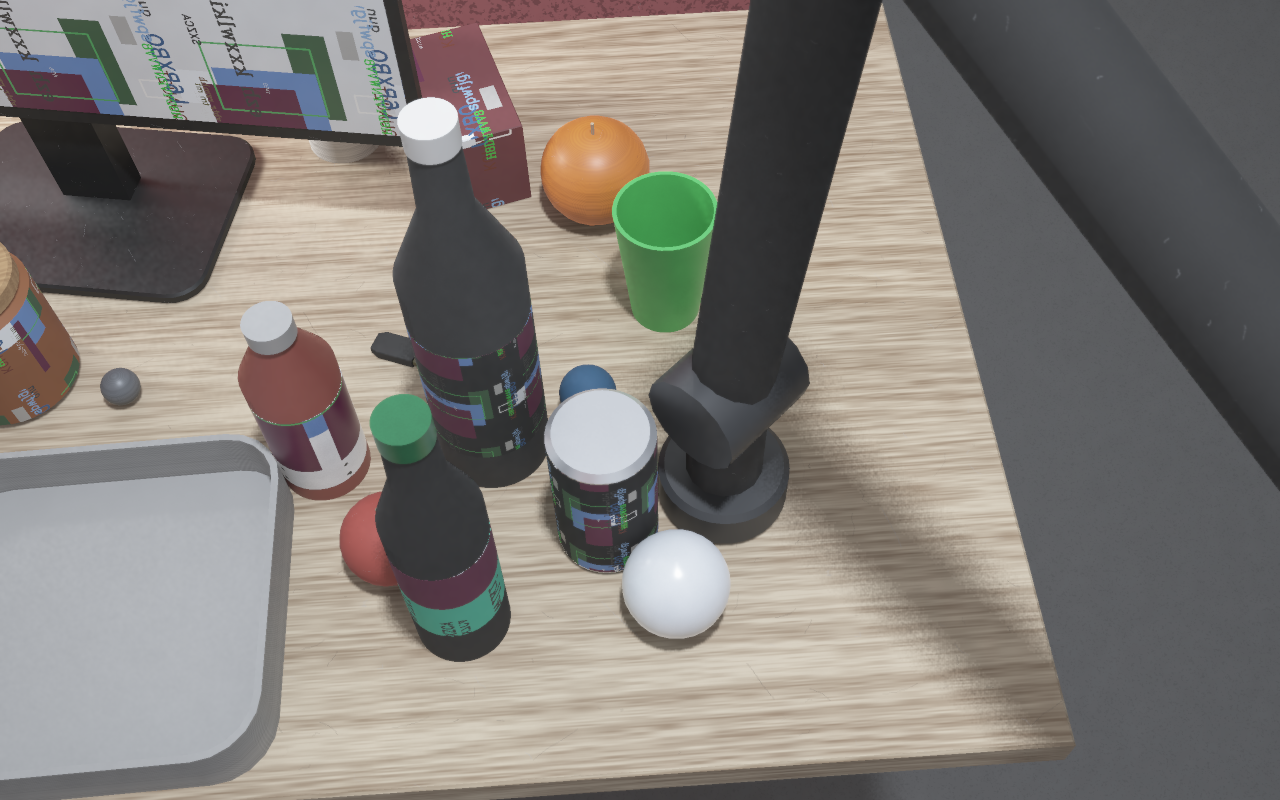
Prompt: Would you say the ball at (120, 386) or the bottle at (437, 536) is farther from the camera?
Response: The ball

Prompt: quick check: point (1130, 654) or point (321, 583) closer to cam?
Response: Point (321, 583)

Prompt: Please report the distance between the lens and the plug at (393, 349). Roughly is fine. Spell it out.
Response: Ninety-one centimetres

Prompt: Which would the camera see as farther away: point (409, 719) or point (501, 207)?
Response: Point (501, 207)

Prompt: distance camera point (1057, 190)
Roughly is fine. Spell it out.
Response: Forty-three centimetres

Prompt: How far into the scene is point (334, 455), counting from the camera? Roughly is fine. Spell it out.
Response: Eighty-two centimetres

